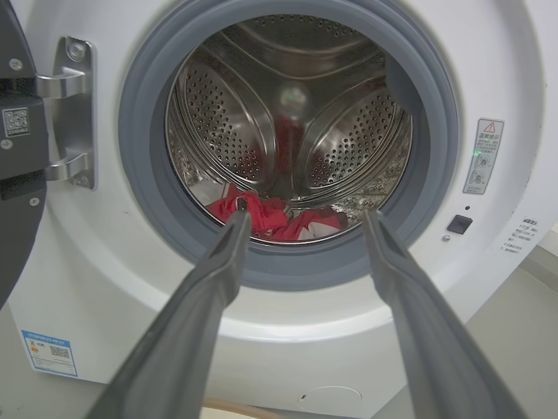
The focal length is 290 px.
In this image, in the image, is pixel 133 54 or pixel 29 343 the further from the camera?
pixel 29 343

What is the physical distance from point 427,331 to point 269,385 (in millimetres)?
504

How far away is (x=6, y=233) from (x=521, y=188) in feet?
1.582

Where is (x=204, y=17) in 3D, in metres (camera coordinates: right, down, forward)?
(-0.060, -0.154, 0.231)

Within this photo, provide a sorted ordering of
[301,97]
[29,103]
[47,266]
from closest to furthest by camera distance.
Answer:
1. [29,103]
2. [47,266]
3. [301,97]

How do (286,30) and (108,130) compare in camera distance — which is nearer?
(108,130)

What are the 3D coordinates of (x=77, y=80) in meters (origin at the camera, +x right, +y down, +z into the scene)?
(-0.171, -0.110, 0.255)

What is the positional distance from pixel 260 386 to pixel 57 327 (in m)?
0.312

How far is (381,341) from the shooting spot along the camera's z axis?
1.347 ft

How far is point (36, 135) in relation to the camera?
24.0cm

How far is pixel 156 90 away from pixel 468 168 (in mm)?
316

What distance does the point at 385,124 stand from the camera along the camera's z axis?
64.2 cm

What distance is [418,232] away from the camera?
1.073ft

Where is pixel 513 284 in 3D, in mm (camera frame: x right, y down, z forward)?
(1060, 343, 1184)

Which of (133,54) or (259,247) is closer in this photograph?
(133,54)

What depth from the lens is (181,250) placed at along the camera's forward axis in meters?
0.360

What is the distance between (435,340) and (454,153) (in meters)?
0.275

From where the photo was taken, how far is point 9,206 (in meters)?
0.246

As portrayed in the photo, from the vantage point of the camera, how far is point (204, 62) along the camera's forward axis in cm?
60.5

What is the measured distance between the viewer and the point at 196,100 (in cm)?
64.7

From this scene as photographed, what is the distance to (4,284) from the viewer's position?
27.4 cm

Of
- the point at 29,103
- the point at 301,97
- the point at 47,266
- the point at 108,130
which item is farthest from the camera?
the point at 301,97

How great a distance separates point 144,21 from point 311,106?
0.432 m
